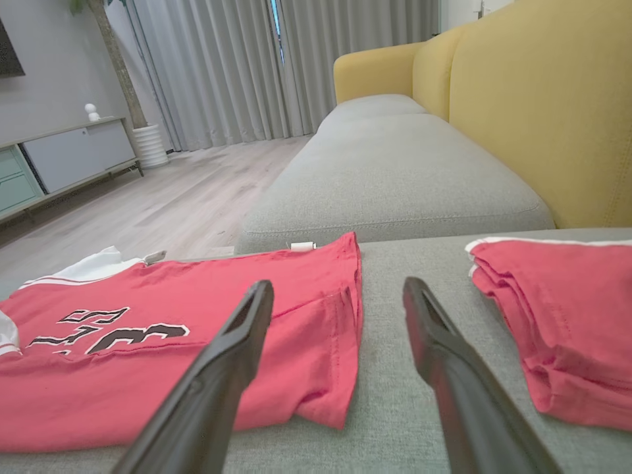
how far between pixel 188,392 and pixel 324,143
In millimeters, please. roughly 1010 mm
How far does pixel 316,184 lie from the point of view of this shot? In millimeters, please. 654 mm, roughly.
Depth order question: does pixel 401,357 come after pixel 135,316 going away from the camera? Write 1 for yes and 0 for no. 0
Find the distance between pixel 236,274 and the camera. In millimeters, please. 348 mm.
